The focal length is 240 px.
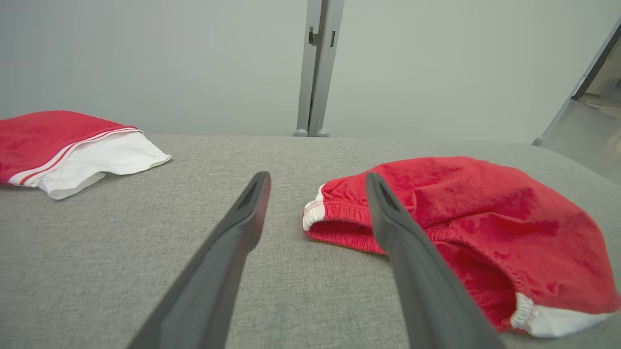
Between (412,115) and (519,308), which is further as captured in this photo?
(412,115)

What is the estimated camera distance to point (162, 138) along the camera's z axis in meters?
0.34

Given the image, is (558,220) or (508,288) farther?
(558,220)

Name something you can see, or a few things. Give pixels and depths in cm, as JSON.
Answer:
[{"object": "grey metal post", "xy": [322, 67], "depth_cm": 60.0}]

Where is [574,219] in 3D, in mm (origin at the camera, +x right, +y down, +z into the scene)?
(226, 45, 191)

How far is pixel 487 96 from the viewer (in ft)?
2.49

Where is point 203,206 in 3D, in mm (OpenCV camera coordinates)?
(-103, 37, 227)

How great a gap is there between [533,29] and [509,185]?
78.4 centimetres

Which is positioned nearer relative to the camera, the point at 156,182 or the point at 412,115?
the point at 156,182

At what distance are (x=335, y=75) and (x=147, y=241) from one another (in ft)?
1.83

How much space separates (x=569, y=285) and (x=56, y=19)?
83.1 cm

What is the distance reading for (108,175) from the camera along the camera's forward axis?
0.813 feet

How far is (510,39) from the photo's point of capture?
66.1 cm

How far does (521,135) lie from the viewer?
905 mm

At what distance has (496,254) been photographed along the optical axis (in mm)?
185

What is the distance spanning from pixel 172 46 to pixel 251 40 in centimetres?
16.9

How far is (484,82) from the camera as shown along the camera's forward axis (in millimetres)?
725

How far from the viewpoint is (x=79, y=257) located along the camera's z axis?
6.74 inches
